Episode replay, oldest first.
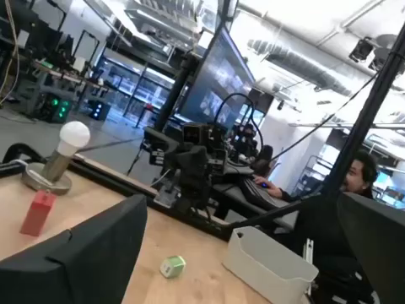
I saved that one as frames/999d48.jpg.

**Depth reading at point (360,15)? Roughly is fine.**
Depth: 2.9 m.

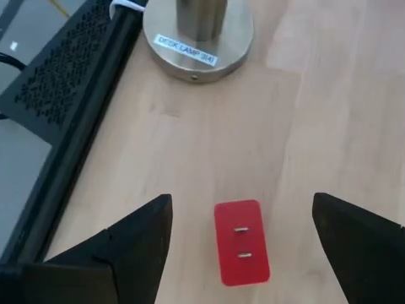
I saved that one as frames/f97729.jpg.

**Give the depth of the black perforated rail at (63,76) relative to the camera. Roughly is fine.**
That's 0.6 m.

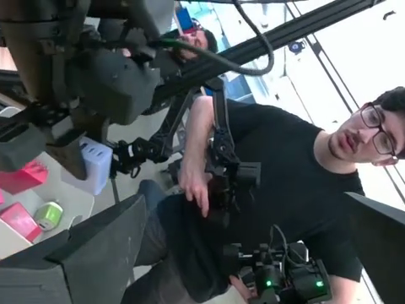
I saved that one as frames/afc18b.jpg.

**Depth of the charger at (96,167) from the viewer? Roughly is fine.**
0.3 m.

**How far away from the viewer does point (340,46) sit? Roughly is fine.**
The camera is 2.5 m from point (340,46).

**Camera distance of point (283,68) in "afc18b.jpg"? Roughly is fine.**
Looks like 3.2 m.

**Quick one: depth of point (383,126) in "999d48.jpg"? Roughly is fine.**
The camera is 4.3 m from point (383,126) in "999d48.jpg".

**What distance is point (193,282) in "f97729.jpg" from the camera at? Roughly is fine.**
0.2 m or so.

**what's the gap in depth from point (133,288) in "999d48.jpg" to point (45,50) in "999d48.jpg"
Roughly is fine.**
3.4 m.

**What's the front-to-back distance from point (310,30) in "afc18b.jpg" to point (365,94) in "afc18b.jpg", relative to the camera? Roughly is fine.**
It's 1.7 m deeper.

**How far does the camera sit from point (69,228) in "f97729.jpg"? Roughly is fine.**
0.2 m.

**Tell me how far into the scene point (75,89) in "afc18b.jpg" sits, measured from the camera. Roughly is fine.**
The depth is 0.2 m.

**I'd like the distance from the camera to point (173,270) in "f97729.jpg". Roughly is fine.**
I'd estimate 0.2 m.

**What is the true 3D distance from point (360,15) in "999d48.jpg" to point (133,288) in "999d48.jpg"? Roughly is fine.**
Around 3.6 m, point to point.

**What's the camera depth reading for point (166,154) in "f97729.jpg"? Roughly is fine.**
The depth is 0.2 m.

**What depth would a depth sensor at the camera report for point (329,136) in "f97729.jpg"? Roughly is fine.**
Around 0.2 m.

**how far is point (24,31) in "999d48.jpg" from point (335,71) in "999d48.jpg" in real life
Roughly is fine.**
Somewhere around 4.2 m.

